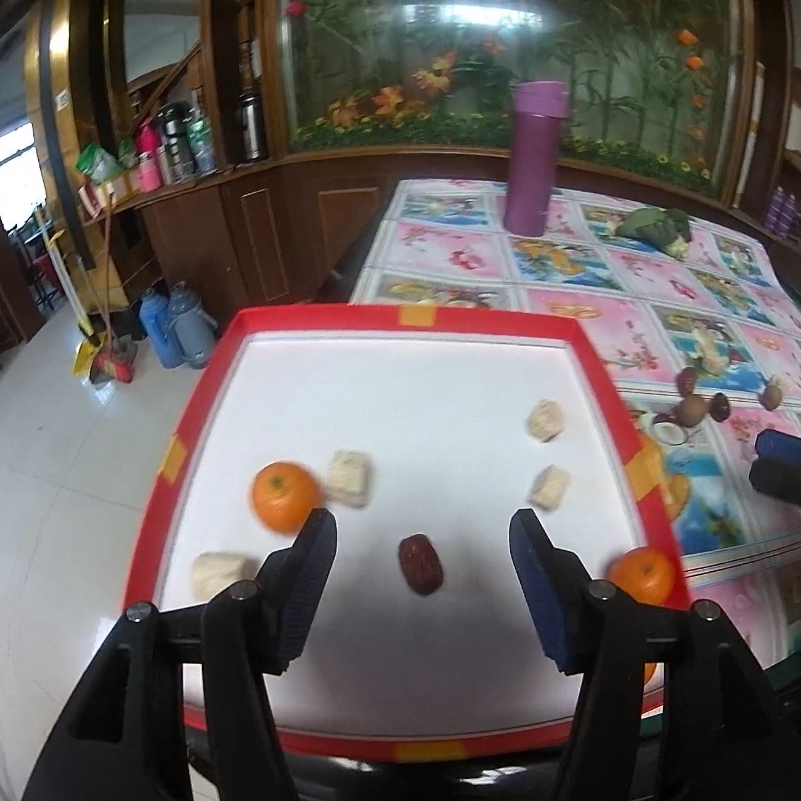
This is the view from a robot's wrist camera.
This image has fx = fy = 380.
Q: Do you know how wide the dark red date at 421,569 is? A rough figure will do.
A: 17 millimetres
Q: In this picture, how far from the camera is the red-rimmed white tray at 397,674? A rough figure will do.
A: 135 millimetres
